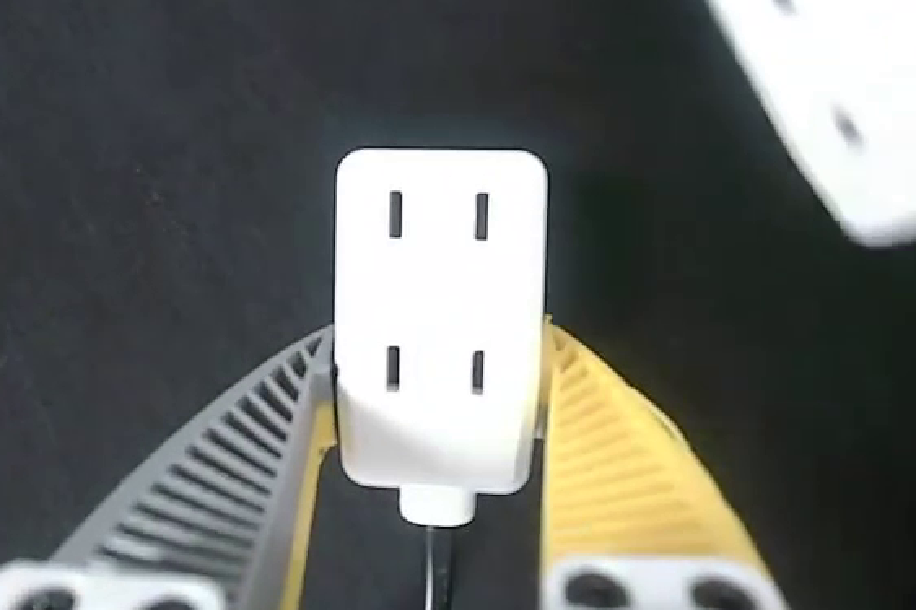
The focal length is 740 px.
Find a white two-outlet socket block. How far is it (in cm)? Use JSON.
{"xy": [440, 226], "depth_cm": 10.3}
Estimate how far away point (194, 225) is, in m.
0.137
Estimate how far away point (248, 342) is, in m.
0.139
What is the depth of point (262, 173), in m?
0.133
